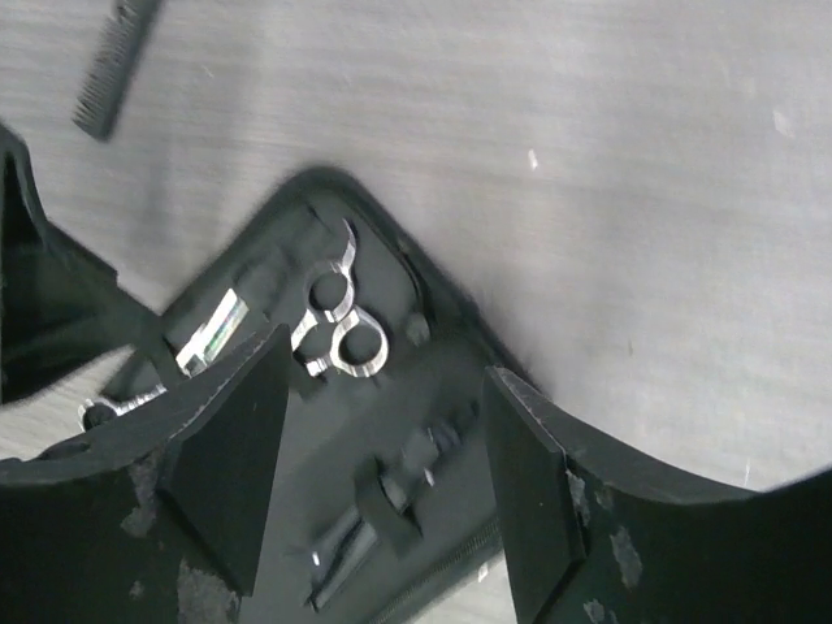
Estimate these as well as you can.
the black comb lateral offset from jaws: 14.8 centimetres left.
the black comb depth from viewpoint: 29.2 centimetres.
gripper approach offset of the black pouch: 0.5 centimetres.
